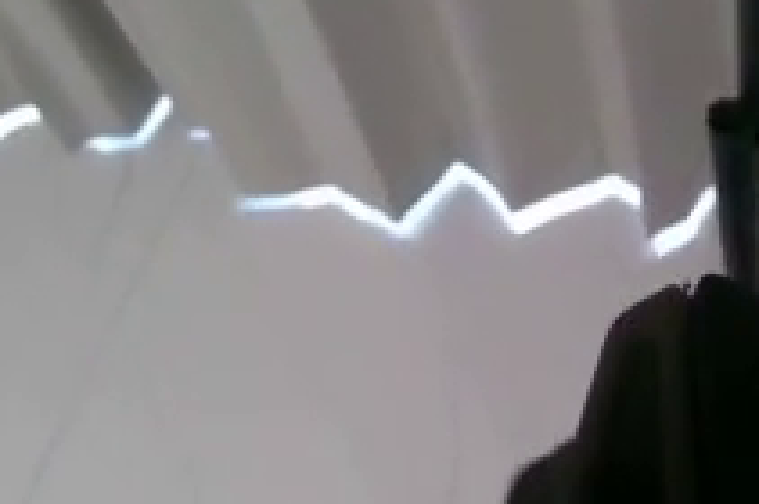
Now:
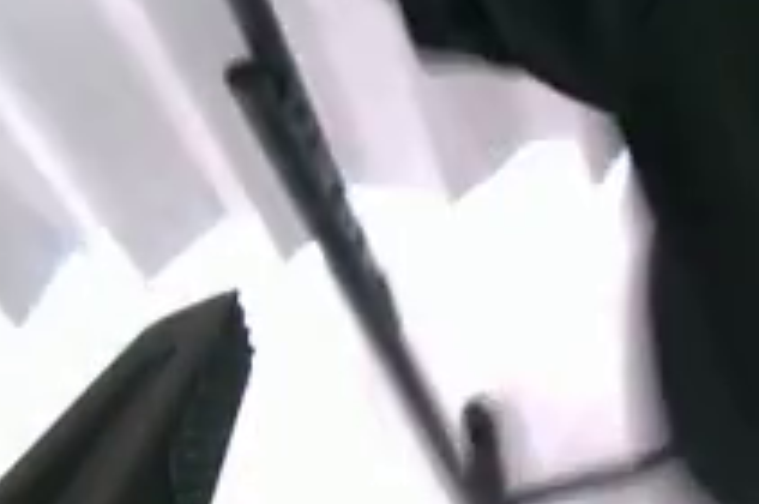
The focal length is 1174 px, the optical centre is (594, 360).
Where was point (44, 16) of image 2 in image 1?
out of view
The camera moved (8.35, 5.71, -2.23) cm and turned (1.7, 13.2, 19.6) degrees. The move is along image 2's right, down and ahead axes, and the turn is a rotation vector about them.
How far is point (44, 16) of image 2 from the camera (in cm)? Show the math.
Same point in image 1: out of view, so can't triangulate
Estimated depth: about 127.3 cm
